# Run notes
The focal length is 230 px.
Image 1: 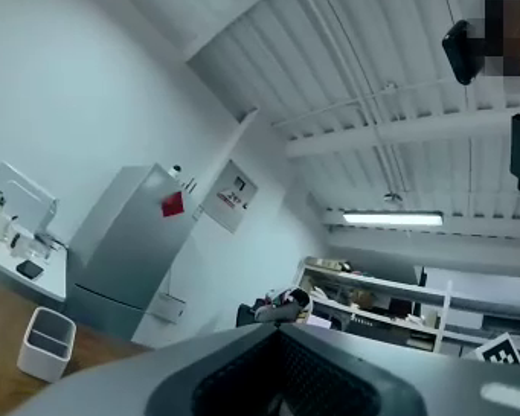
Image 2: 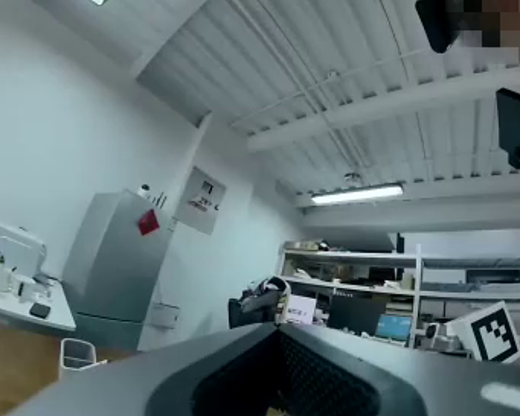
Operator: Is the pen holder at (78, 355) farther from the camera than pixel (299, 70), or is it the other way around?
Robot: pixel (299, 70)
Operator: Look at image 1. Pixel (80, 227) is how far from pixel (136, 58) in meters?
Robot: 1.55 meters
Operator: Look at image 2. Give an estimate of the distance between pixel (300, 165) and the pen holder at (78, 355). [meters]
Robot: 3.22 meters
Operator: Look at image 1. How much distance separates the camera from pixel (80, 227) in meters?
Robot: 1.45 meters
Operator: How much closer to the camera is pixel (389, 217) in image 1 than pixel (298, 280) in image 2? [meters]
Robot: 0.81 meters
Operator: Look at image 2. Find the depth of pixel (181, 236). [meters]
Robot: 2.18 meters
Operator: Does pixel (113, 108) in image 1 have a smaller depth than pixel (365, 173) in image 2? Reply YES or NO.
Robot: YES
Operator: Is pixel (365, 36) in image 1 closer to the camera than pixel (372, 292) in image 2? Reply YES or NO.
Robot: YES
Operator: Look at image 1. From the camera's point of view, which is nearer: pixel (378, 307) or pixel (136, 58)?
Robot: pixel (136, 58)
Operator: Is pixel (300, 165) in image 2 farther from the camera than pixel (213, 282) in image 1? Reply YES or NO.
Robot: YES
